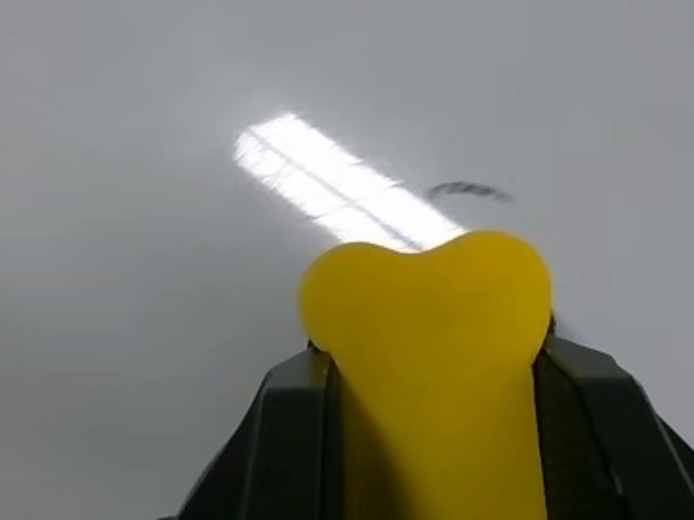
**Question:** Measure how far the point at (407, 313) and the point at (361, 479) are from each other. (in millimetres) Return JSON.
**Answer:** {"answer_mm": 21}

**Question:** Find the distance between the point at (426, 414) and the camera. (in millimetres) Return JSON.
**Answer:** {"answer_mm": 90}

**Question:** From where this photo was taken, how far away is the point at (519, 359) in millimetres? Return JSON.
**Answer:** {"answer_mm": 91}

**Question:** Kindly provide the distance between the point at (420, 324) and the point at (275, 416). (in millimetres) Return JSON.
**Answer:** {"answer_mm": 26}

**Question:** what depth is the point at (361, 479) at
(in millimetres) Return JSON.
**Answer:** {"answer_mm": 89}

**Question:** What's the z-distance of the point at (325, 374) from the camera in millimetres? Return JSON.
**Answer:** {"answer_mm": 85}

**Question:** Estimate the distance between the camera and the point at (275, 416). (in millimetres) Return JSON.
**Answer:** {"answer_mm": 76}

